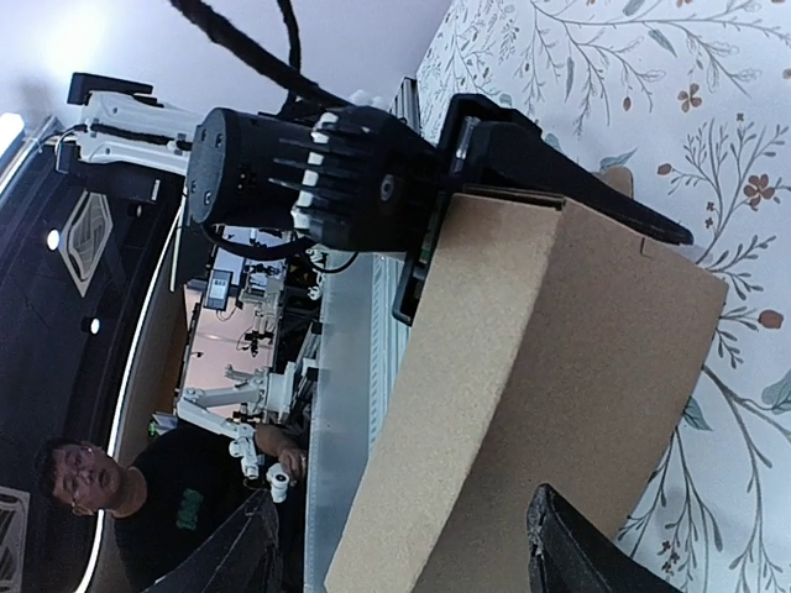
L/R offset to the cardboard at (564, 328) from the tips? 41 mm to the right.
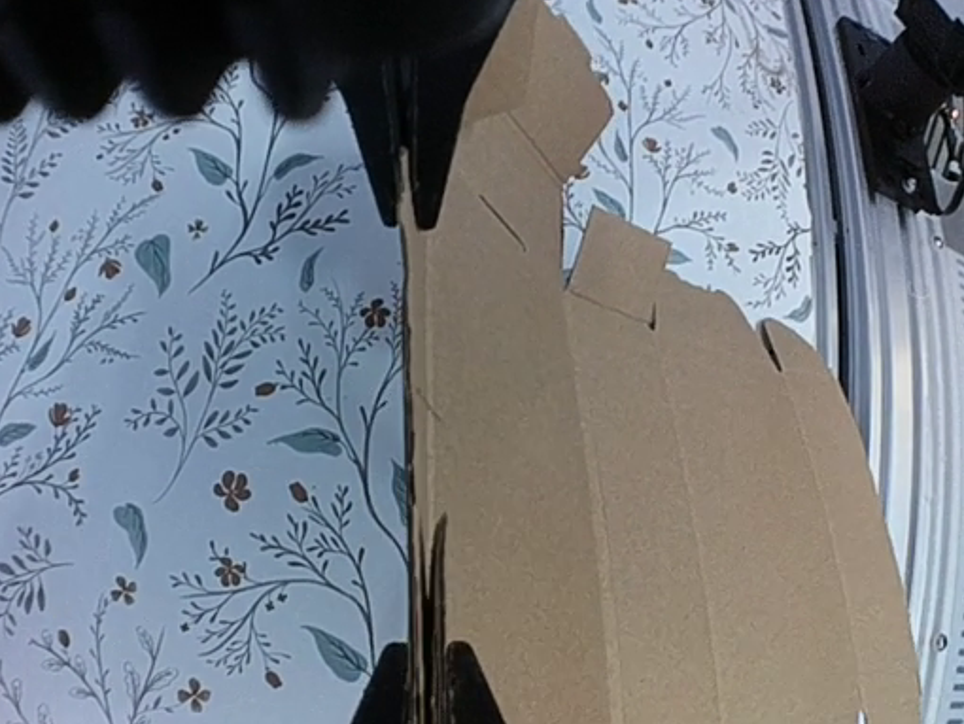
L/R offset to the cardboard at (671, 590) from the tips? 105 mm to the right.
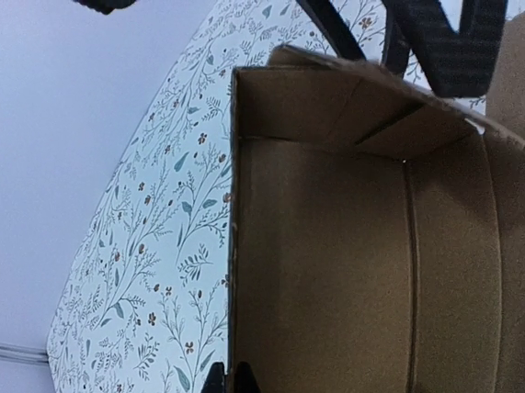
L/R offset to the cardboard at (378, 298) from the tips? 68 mm to the right.
